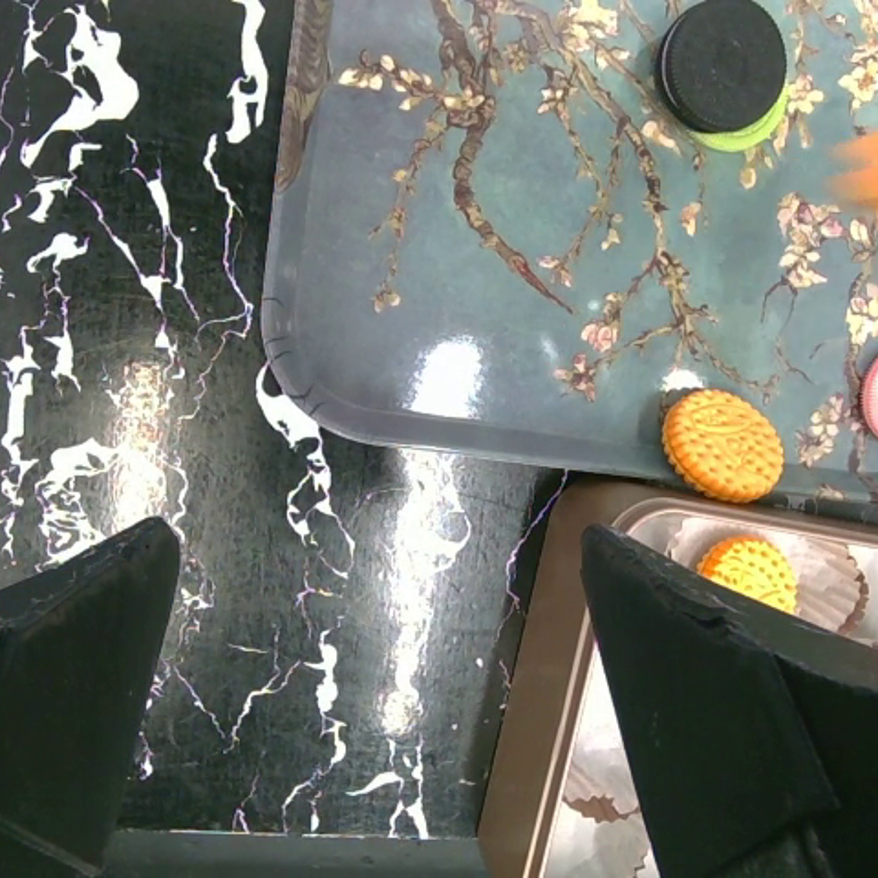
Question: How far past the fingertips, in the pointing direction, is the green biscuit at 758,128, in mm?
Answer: About 187 mm along the axis.

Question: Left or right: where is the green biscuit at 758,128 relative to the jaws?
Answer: Hmm, right.

